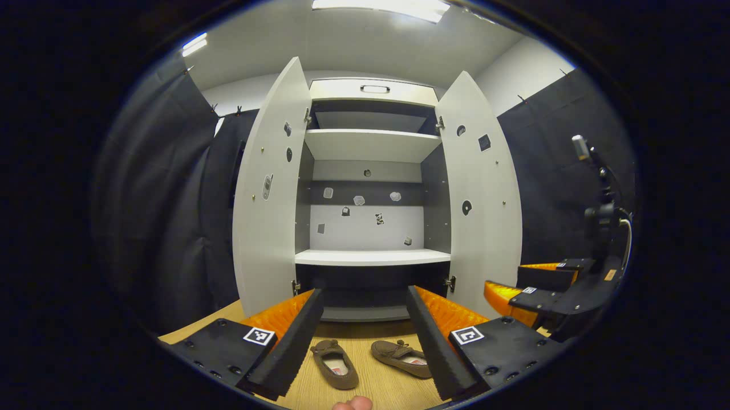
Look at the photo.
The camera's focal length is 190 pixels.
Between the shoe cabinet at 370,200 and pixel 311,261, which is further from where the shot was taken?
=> the shoe cabinet at 370,200
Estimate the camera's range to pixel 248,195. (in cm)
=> about 27.9 centimetres
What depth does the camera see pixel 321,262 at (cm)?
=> about 49.0 centimetres
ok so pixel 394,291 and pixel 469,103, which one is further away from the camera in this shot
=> pixel 394,291
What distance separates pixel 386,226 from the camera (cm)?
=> about 79.3 centimetres
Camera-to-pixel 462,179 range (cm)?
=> about 46.3 centimetres
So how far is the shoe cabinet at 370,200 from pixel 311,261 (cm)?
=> about 41.5 centimetres
